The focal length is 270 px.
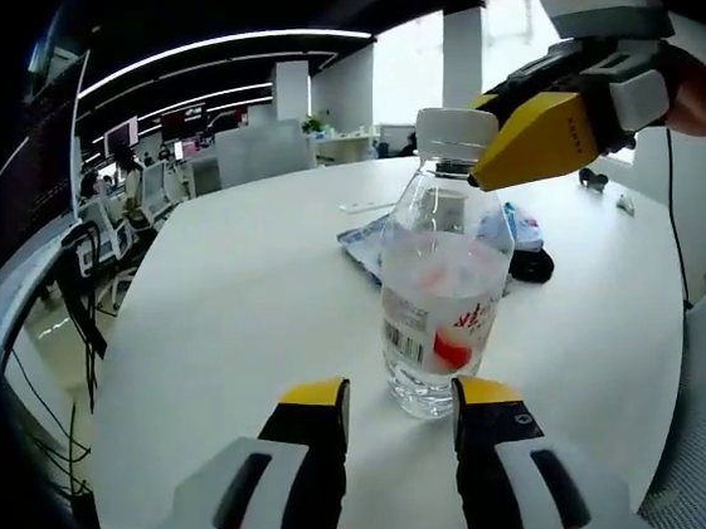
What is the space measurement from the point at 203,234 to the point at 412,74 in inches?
151.25

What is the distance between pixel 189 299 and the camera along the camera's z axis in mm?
299

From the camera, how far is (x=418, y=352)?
11.5cm

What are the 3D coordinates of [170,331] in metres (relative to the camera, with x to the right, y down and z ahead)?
(-0.213, 0.073, 0.247)

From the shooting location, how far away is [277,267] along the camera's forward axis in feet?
1.146

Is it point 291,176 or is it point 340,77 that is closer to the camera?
point 291,176

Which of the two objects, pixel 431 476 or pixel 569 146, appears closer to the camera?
pixel 569 146

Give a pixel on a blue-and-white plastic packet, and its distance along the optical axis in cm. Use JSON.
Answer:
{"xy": [364, 245], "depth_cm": 35.9}

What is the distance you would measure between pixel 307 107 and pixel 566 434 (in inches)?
236.62

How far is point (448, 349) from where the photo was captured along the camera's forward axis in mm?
110

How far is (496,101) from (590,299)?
281mm

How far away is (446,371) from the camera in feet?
0.381

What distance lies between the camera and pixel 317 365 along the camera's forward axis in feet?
0.673

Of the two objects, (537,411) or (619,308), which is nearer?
(537,411)

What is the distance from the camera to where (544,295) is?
24.4 cm

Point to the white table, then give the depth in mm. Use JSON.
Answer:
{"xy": [253, 299], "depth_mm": 291}

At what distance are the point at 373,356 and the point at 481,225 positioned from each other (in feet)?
0.499

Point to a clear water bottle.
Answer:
[442, 299]

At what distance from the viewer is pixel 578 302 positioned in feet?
0.734

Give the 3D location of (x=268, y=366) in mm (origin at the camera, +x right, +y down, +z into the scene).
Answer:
(-74, 85, 207)
